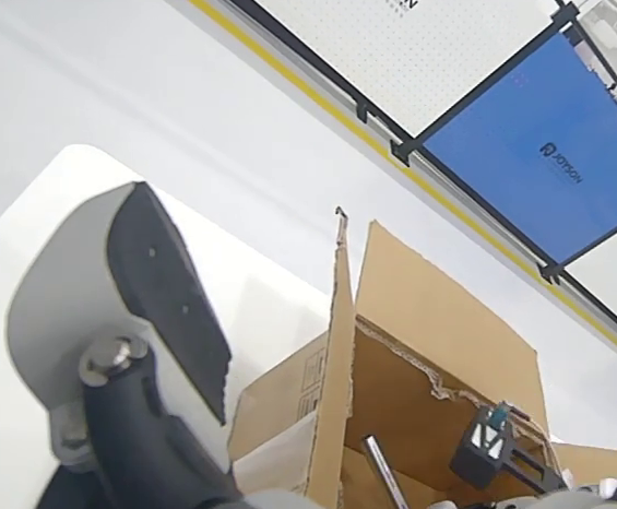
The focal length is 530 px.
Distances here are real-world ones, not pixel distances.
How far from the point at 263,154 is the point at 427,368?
5.148 feet

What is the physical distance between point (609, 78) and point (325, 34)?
57.90 inches

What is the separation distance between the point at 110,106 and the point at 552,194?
241.5 centimetres

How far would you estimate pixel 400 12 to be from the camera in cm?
227.7

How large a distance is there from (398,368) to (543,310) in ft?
9.390

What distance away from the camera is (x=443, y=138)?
2.723 metres

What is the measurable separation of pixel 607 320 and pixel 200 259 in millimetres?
3986

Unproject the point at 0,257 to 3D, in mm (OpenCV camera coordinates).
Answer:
(-247, 1, 474)

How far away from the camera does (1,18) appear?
1.497 metres

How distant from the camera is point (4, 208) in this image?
124.3cm

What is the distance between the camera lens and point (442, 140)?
8.972 ft

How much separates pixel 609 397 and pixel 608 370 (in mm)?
272

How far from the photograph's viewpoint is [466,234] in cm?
285.7

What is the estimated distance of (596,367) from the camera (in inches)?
124.22

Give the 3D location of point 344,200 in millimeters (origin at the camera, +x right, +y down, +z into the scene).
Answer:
(150, -225, 2188)

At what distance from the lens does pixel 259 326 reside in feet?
2.027

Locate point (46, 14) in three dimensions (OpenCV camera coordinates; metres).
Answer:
(-0.770, -0.704, 1.613)

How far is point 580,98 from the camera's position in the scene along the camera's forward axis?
2462 mm
